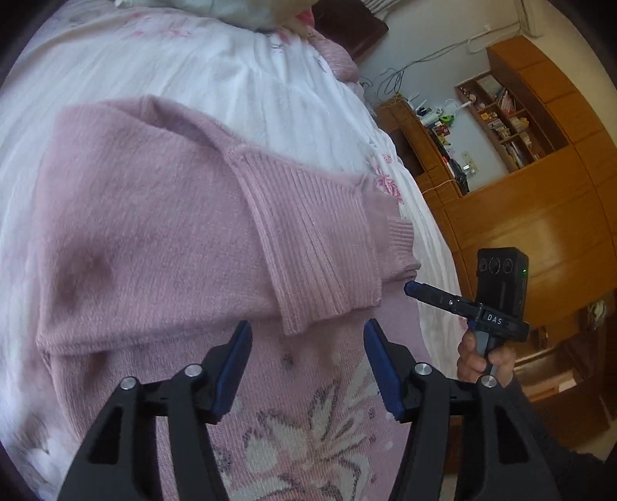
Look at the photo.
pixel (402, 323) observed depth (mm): 305
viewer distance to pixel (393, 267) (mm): 320
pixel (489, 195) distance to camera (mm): 1316
